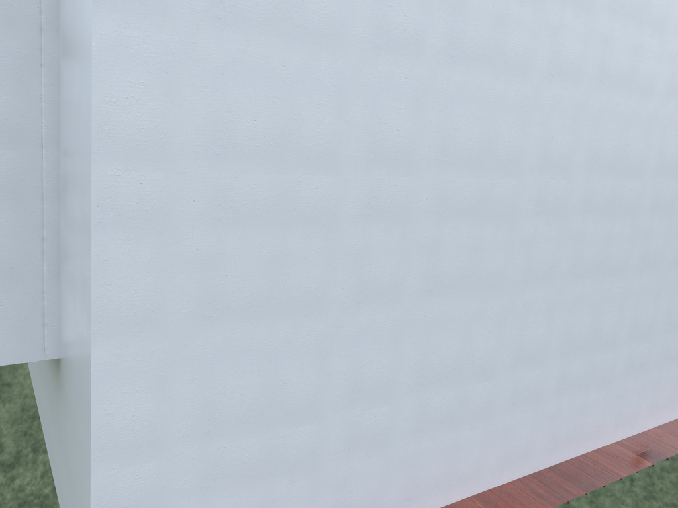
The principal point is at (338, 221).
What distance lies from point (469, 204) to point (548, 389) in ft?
3.85

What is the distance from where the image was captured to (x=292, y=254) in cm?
203

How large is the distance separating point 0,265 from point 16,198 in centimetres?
26

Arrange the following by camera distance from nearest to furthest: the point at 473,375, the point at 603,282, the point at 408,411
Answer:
the point at 408,411, the point at 473,375, the point at 603,282

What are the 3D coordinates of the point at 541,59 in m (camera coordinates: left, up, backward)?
(-0.87, 0.70, -2.51)

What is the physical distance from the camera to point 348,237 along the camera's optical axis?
214 centimetres

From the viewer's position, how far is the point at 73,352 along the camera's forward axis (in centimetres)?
203

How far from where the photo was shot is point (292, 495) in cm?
222

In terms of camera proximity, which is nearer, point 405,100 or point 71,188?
point 71,188

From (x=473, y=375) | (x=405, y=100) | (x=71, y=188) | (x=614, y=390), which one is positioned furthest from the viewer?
(x=614, y=390)

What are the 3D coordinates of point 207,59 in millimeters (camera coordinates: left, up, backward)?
(395, 485, -1760)

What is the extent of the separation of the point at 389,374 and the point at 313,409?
1.17ft

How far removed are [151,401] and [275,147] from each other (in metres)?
0.90

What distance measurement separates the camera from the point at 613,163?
2.91 metres

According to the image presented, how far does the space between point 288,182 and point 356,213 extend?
1.01ft

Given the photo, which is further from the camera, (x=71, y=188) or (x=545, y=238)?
(x=545, y=238)

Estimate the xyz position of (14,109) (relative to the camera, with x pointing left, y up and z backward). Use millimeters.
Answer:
(1174, 405, -2124)

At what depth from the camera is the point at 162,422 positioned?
1887 mm

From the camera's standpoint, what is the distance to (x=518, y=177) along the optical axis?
101 inches

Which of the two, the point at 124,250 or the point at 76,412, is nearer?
the point at 124,250

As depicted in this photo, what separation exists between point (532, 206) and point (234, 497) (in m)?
1.72

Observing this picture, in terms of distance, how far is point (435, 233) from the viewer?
236 centimetres

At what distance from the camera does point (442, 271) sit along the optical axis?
2423mm
